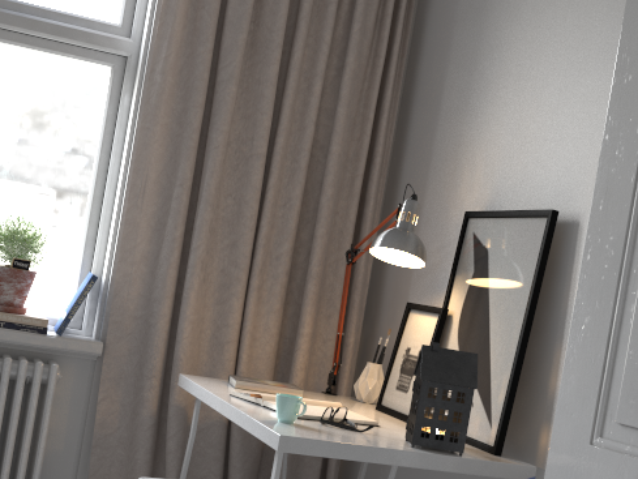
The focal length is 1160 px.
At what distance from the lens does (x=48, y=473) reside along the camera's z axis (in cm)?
370

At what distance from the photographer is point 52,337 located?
3.61 metres

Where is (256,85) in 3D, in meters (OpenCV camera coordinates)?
(-0.20, -0.50, 3.78)

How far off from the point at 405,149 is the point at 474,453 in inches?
57.1

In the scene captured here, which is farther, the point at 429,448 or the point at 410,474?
the point at 410,474

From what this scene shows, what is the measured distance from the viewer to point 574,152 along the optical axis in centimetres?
287

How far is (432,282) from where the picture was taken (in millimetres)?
3539

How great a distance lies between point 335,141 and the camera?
3.82 metres

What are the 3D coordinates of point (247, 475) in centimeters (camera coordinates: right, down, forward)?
(-23, 76, 371)

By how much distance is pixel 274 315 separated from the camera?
12.4 ft

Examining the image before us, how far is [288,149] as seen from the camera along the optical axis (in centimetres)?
384

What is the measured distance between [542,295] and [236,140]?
4.25 feet

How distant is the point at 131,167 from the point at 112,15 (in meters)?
0.53

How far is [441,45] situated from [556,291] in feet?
4.09

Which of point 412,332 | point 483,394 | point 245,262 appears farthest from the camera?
point 245,262

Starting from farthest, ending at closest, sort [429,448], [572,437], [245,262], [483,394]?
[245,262] → [483,394] → [429,448] → [572,437]

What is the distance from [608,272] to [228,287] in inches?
64.2

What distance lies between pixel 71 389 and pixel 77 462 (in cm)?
24

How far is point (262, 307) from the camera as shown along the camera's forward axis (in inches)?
149

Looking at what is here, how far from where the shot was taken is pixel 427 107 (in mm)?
3826

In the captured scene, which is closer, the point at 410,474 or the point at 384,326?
the point at 410,474

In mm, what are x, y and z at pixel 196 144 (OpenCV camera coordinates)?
(-389, -301, 3699)
